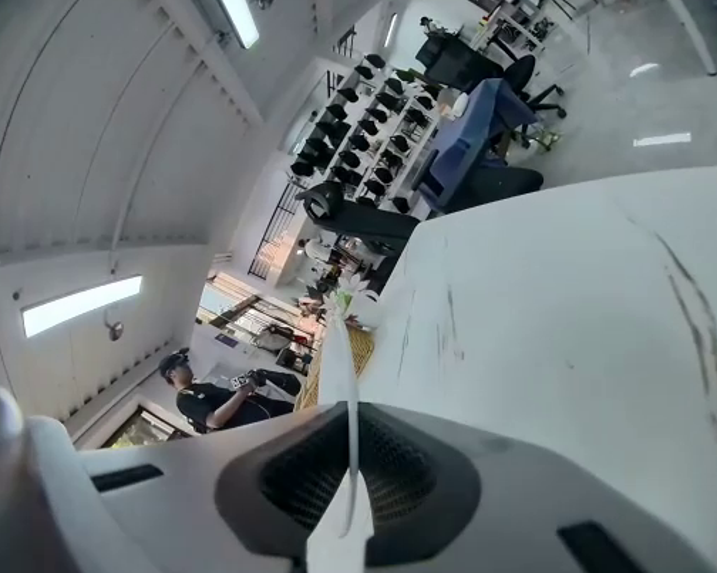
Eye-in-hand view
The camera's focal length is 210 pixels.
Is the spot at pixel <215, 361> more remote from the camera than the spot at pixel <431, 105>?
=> Yes.
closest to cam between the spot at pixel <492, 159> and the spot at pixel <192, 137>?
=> The spot at pixel <492, 159>.
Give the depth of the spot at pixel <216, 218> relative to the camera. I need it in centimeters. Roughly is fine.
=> Looks like 299 cm.
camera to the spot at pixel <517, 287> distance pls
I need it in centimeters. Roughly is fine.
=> 20 cm.
